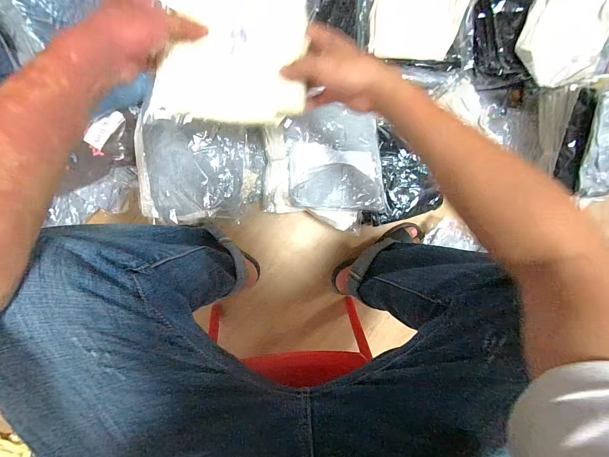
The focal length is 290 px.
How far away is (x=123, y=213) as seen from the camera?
2.273 ft

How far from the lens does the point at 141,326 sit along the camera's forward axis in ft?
0.914

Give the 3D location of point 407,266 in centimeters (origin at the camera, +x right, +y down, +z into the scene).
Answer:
(17.6, 6.6, 49.8)

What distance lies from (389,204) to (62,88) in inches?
25.16

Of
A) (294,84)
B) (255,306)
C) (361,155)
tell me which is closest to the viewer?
(294,84)

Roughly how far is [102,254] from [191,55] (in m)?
0.252

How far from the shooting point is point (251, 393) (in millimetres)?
329

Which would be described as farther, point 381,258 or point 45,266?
point 381,258

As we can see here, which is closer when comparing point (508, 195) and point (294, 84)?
point (508, 195)

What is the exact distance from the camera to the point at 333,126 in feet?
1.966

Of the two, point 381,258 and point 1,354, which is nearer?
point 1,354

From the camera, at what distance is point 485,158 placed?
272 mm

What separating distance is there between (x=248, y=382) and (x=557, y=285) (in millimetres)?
309

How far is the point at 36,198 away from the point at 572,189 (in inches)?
34.17

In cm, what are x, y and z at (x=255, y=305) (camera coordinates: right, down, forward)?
(-12.2, 19.1, 72.0)

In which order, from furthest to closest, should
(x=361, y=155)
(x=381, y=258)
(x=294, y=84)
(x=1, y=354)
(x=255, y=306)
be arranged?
1. (x=255, y=306)
2. (x=361, y=155)
3. (x=381, y=258)
4. (x=294, y=84)
5. (x=1, y=354)

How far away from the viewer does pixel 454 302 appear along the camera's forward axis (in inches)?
14.05

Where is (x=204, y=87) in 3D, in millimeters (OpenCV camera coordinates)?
(-127, -180, 371)

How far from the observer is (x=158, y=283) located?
0.328m

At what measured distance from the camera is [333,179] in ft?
1.984

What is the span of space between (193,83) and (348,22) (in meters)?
0.434

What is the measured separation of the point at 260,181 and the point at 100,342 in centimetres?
49.4

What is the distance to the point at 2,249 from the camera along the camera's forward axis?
0.204 m
